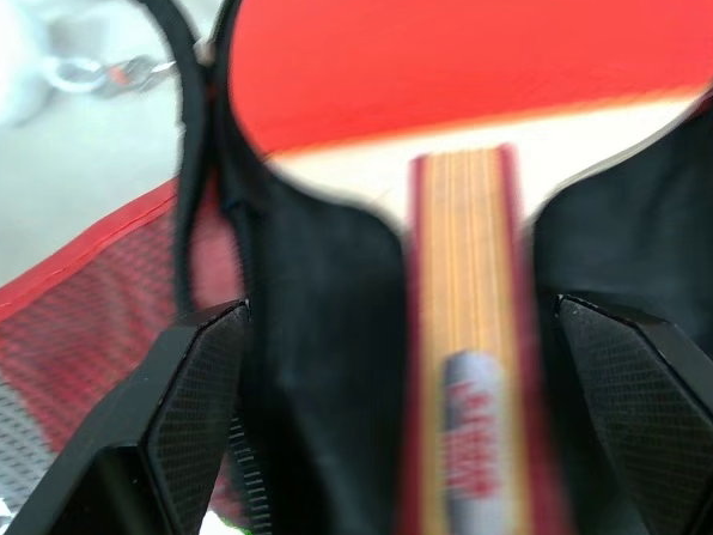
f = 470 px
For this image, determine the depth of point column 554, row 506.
about 9.0 cm

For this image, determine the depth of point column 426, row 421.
about 10.0 cm

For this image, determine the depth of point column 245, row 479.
about 11.6 cm

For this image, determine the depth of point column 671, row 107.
about 12.1 cm

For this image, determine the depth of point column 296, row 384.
about 12.2 cm

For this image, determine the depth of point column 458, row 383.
about 9.9 cm

